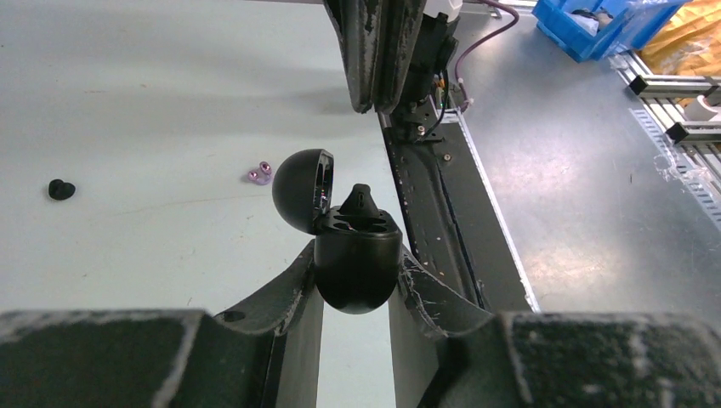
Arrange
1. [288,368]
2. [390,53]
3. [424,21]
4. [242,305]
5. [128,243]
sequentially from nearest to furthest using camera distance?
[288,368] → [242,305] → [390,53] → [128,243] → [424,21]

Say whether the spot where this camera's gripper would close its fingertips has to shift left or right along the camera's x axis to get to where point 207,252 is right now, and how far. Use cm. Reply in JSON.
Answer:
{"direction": "left", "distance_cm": 16.6}

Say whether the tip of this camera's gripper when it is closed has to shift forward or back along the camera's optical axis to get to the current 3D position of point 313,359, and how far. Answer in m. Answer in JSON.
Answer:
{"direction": "back", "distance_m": 0.053}

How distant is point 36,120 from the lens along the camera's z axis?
45.3 cm

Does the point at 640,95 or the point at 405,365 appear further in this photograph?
the point at 640,95

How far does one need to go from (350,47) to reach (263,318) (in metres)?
0.080

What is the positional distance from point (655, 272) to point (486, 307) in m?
0.250

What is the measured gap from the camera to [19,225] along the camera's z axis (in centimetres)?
37.9

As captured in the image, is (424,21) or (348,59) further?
(424,21)

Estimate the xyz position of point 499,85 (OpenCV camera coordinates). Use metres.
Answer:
(0.235, -0.205, 0.627)

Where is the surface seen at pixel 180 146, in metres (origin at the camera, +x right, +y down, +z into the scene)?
(-0.232, -0.074, 0.464)

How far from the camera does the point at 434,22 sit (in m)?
0.437

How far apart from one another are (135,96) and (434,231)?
441 millimetres

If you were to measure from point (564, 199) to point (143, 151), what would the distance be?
561 mm

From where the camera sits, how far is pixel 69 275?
14.16 inches

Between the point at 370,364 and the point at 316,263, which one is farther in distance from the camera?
the point at 370,364

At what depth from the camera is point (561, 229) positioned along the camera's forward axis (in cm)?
47.9

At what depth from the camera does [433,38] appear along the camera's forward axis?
17.66 inches

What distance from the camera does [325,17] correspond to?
0.663 meters

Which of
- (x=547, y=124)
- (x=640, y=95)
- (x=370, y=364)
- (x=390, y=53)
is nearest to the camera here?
(x=390, y=53)

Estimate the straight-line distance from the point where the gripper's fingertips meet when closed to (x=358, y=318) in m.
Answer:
0.252

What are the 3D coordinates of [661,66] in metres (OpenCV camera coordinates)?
(0.833, -0.385, 1.013)

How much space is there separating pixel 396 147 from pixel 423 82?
103 millimetres

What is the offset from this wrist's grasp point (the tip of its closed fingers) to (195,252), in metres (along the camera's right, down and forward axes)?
(-0.179, 0.032, 0.244)

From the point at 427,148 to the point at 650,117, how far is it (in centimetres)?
44.5

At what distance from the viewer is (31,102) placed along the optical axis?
0.465 metres

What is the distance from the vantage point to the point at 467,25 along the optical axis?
714 millimetres
